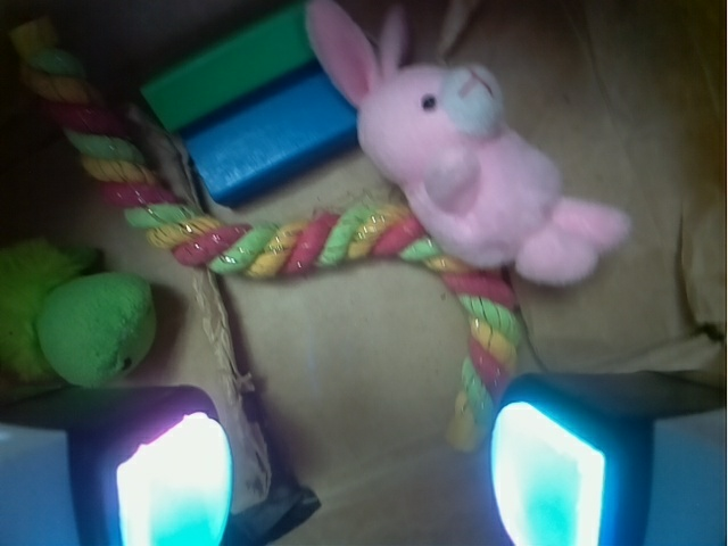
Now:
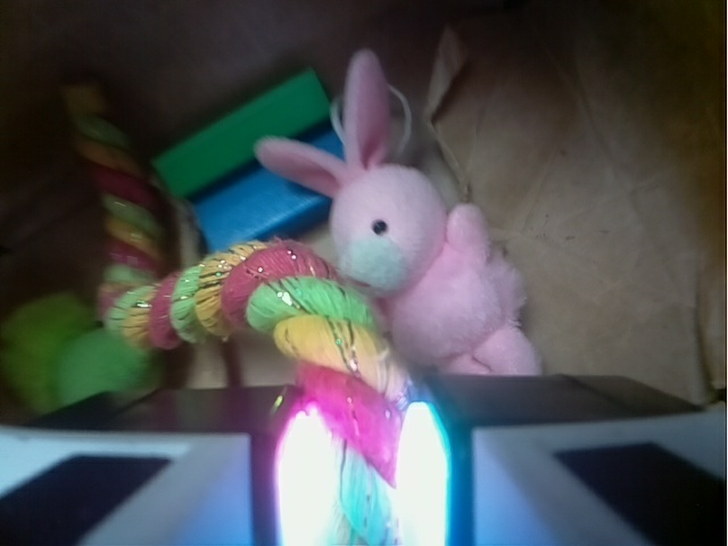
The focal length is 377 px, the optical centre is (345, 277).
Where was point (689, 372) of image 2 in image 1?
[667, 309]
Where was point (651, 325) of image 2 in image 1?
[636, 266]
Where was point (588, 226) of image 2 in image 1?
[586, 172]
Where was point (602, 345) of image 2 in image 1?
[593, 283]
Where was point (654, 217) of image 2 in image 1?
[645, 166]
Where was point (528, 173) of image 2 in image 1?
[533, 117]
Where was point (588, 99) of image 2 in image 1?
[593, 47]
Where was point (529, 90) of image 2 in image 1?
[538, 33]
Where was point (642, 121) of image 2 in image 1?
[641, 72]
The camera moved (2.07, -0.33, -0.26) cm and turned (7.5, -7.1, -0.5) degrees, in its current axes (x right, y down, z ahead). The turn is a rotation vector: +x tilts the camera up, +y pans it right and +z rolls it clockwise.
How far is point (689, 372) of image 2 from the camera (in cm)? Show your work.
In image 1: (667, 309)
Lens distortion: too large to triangulate
Estimated depth ≈ 12.2 cm
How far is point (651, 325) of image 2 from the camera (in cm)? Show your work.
In image 1: (636, 266)
Lens distortion: too large to triangulate
Estimated depth ≈ 12.6 cm
